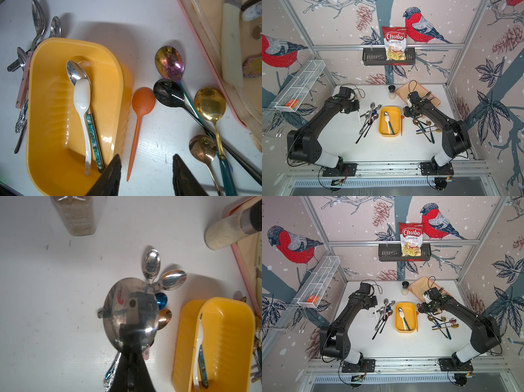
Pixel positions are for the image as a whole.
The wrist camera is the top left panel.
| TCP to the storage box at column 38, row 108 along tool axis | 10.0 centimeters |
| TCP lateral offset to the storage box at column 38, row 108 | 18.6 centimeters left |
